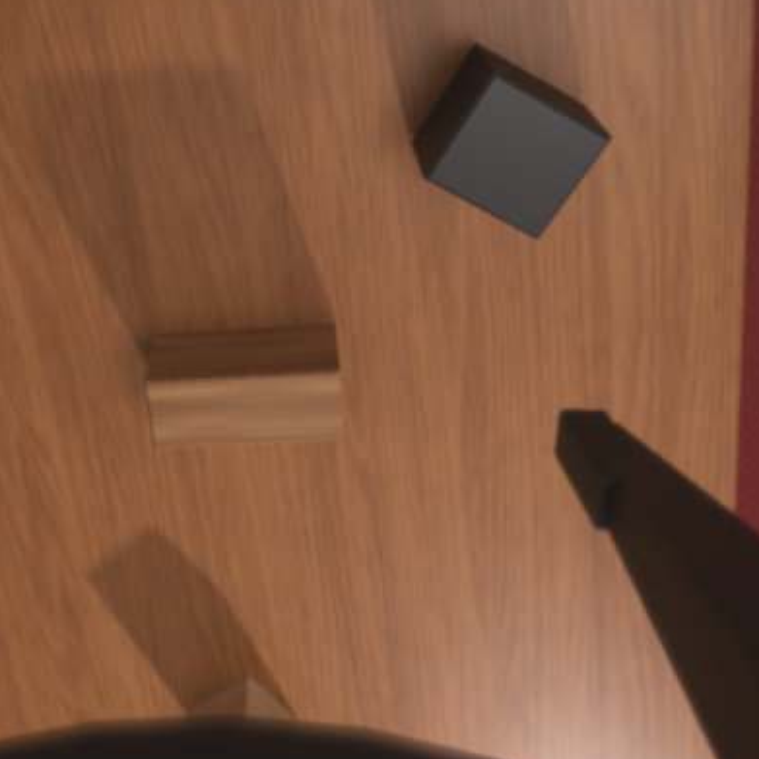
**Question:** How should I move, left or right, to get my gripper in line with the block near [507, 142]? Reply in plain English.
**Answer:** Looks like right.

**Question:** How far do I shift left or right to line up with the spot at pixel [18, 643]? No need to be exact. Reply in plain English.
**Answer:** Should be 0.11 m to the left.

**Question:** how far is the spot at pixel [18, 643] off the gripper line vertically in the hand cam
No need to be exact. Reply in plain English.
**Answer:** Roughly 0.27 m down.

**Question:** What's the remaining forward stroke to the block near [507, 142]? No need to be exact. Reply in plain English.
**Answer:** 0.23 m or so.

**Question:** Fingertips to the block near [245, 387]: how far? No need to be exact. Reply in plain English.
**Answer:** 0.27 m, roughly.

**Question:** how far do I still have to push forward to be even with the spot at pixel [18, 643]
No need to be exact. Reply in plain English.
**Answer:** Approximately 0.31 m.

**Question:** How far ahead of your fingertips is the spot at pixel [573, 140], counting only the way the gripper faces? No need to be exact. Reply in plain English.
**Answer:** 0.23 m or so.

**Question:** Which side of the fingers is the spot at pixel [573, 140] on, and how far over? No need to be exact. Reply in plain English.
**Answer:** Best guess: 0.11 m to the right.

